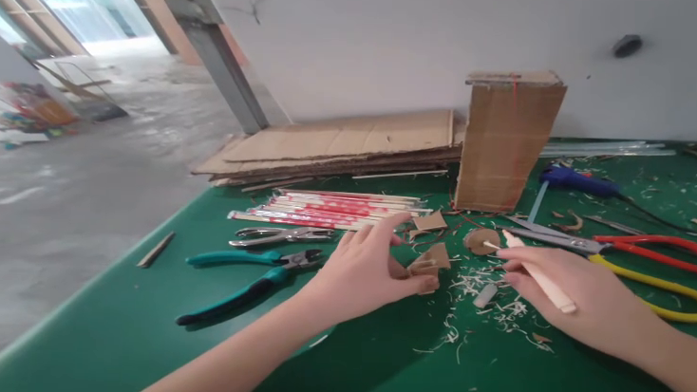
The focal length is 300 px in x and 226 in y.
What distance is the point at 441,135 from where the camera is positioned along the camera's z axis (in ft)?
1.40

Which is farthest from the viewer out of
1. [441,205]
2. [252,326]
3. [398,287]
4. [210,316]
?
[441,205]

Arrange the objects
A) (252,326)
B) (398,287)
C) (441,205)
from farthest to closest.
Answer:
(441,205), (398,287), (252,326)

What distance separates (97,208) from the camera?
82.38 inches

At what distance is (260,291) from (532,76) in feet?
1.28

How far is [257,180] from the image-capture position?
0.53 m

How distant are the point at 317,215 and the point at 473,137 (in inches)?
9.62

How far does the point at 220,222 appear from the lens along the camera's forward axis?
47.2cm

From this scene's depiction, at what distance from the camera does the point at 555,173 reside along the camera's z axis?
40.7 centimetres

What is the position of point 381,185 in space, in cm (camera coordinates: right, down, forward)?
(9.1, -3.5, 81.6)

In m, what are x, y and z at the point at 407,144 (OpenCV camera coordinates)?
(0.086, -0.097, 0.440)

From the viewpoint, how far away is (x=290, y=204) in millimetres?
472

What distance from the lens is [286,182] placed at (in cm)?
55.5

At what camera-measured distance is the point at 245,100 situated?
24.17 inches

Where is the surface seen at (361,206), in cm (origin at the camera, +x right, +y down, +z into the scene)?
(2.1, 2.1, 43.8)

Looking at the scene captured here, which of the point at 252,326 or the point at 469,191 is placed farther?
the point at 469,191

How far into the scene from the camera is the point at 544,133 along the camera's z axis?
282 millimetres

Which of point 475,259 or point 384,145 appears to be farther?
point 384,145

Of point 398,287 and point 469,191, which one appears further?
point 469,191

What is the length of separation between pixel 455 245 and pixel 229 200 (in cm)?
36.2

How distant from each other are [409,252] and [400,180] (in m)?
0.48

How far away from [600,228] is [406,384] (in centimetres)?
33.1

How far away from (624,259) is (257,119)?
65.5cm
